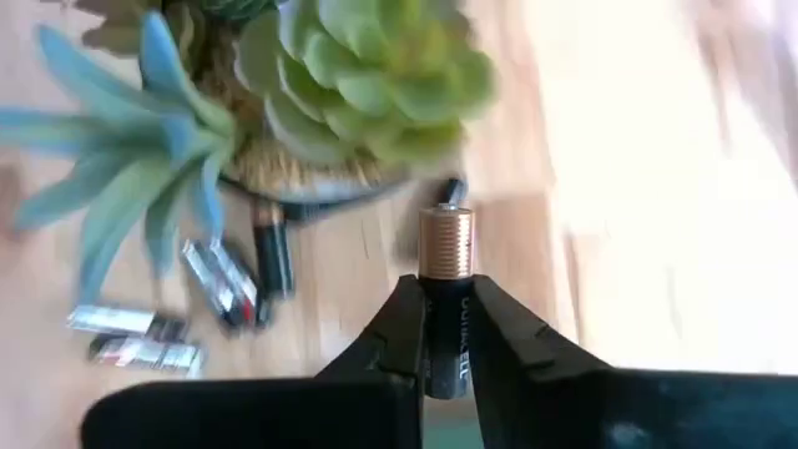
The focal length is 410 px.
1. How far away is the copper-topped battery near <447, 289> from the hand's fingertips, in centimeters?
Looks like 1.5 cm.
